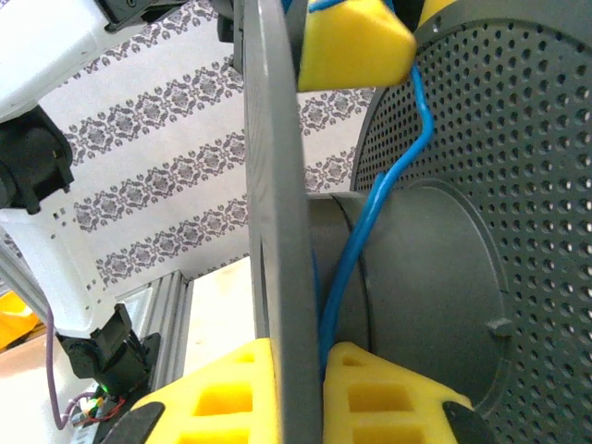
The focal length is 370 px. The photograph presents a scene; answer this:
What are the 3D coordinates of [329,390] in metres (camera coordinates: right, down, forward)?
(0.006, 0.031, 0.069)

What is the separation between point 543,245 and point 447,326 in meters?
0.03

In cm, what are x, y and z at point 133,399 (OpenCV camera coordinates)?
(-23.9, 25.5, 53.0)

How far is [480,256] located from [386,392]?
58mm

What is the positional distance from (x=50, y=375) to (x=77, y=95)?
489 mm

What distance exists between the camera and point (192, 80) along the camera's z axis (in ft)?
2.28

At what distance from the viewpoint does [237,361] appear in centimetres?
8.1

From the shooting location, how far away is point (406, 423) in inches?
2.31

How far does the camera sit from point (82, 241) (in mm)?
435

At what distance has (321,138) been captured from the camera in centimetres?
79.3

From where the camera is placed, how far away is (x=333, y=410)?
0.205 feet

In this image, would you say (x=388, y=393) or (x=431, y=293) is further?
(x=431, y=293)

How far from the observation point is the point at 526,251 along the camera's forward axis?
0.09 meters

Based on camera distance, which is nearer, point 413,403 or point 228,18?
point 413,403

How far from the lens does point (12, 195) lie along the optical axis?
0.34 metres

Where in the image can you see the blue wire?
(365, 231)

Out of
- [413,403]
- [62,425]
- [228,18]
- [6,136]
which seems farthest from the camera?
[62,425]

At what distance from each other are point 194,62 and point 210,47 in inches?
1.59
